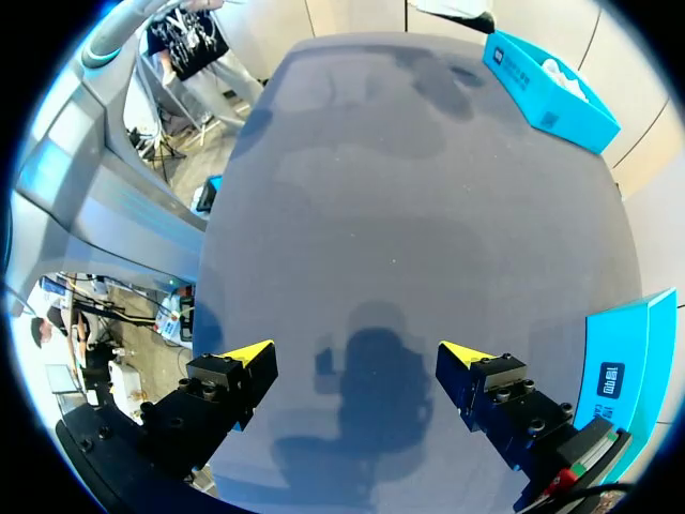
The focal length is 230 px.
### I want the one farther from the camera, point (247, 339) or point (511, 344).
point (247, 339)

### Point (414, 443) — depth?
21 centimeters

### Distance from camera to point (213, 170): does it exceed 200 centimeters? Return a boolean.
false

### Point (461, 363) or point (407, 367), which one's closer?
point (461, 363)

